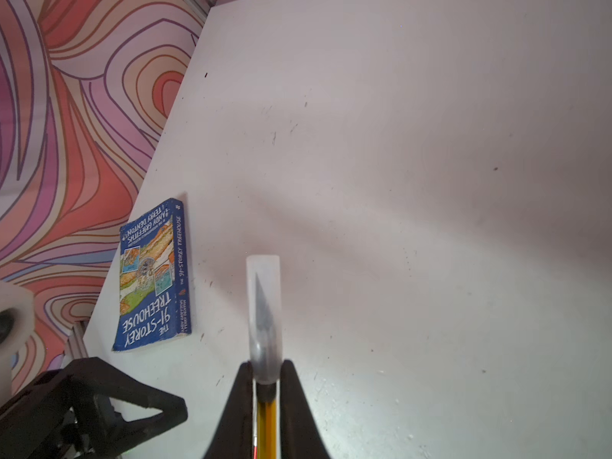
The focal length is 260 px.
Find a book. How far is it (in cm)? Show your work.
Position in the image: (153, 268)
Opposite edges: (146, 213), (152, 342)
Size in pixels = √((152 − 146)² + (342 − 213)²) = 129 px
Actual size ≈ 19.4 cm
Distance from the camera = focal length × actual size / size in pixels = 260 × 19.4 / 129 = 39.1 cm
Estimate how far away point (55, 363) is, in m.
0.599
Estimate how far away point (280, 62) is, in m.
0.360
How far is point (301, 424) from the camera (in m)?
0.066
